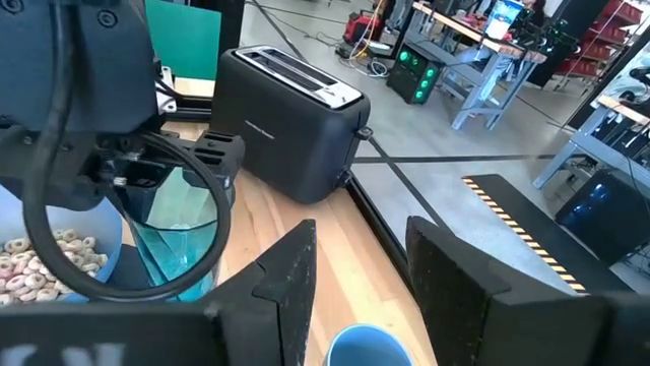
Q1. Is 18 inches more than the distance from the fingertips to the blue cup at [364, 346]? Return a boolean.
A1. true

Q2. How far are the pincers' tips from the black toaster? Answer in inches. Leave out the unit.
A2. 14.5

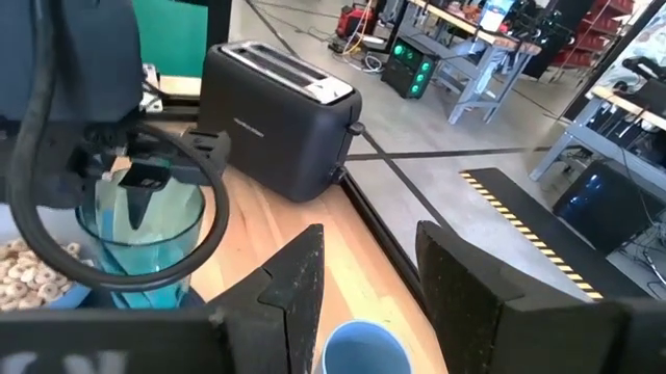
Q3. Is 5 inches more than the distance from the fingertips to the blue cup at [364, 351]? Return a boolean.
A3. false

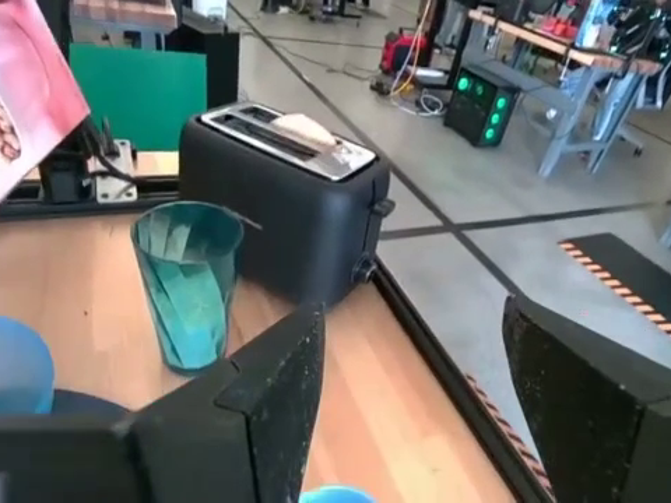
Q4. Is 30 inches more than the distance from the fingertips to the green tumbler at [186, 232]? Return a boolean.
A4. true

